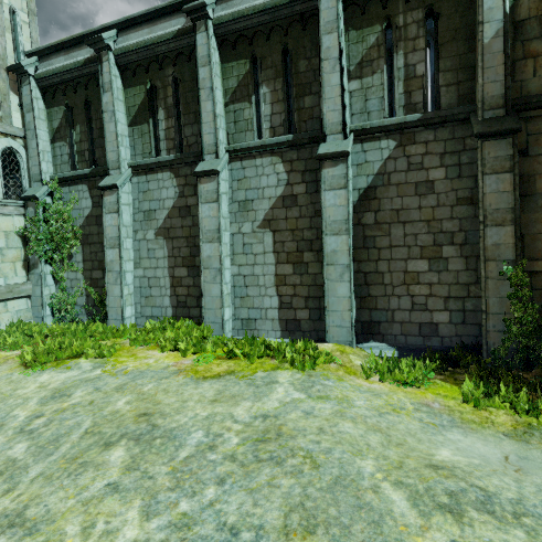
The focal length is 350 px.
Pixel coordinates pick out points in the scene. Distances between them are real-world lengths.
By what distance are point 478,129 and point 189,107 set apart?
817 cm

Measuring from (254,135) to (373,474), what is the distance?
911cm

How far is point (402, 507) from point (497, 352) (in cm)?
535

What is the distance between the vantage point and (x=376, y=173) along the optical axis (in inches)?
352

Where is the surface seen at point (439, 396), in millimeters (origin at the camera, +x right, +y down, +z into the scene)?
(3093, 2290, 6298)

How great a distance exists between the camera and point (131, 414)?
5.72 meters

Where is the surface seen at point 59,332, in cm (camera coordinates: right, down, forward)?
(-622, 182, 1081)

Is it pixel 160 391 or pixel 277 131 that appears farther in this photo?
pixel 277 131

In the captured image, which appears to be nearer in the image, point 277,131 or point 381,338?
point 381,338

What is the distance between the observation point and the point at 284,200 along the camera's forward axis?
9.97 m

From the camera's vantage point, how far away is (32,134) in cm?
1325

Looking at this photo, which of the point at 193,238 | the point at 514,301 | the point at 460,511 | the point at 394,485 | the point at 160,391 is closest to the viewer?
the point at 460,511

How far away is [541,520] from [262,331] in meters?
7.64

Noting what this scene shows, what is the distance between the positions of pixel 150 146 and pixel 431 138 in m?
8.58

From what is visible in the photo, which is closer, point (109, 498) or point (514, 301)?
point (109, 498)

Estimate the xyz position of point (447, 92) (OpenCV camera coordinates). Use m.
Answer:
(4.28, -4.32, 8.26)

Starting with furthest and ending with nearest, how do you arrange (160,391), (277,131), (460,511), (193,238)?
(193,238) > (277,131) > (160,391) > (460,511)

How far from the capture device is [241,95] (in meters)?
10.3

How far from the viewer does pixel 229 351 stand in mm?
7940

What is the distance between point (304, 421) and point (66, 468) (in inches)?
120

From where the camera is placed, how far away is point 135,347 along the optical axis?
365 inches

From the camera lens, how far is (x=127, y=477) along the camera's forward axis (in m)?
4.12

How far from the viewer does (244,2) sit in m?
9.92
